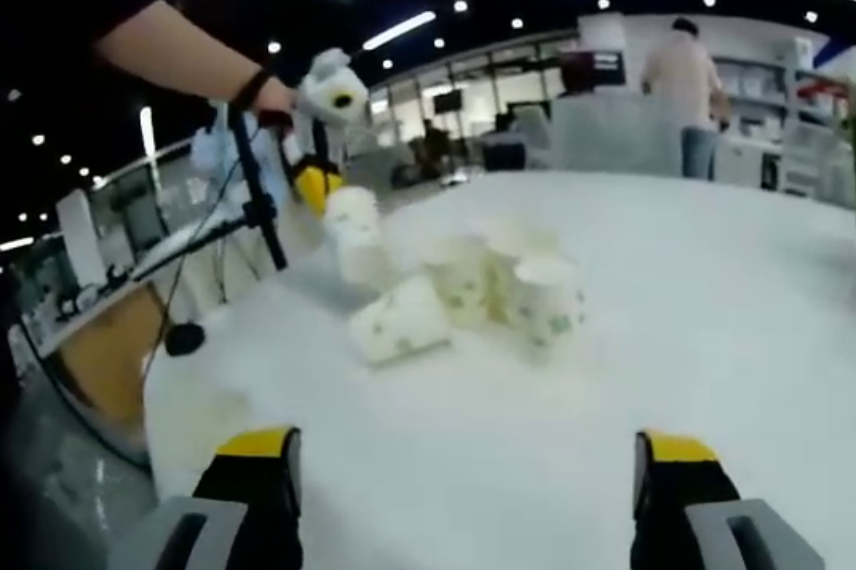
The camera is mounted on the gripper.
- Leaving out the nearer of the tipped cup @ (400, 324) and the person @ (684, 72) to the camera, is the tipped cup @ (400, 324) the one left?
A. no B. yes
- A
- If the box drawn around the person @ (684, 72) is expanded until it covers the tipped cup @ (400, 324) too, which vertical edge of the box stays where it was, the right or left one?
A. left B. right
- B
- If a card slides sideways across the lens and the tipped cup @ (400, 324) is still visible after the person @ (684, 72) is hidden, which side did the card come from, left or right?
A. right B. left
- A
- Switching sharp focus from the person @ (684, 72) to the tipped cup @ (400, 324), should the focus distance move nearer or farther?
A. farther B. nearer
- B
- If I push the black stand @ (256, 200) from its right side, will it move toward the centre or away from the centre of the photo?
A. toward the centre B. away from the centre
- B
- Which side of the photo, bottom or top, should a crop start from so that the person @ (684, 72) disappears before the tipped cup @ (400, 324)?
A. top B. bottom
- A
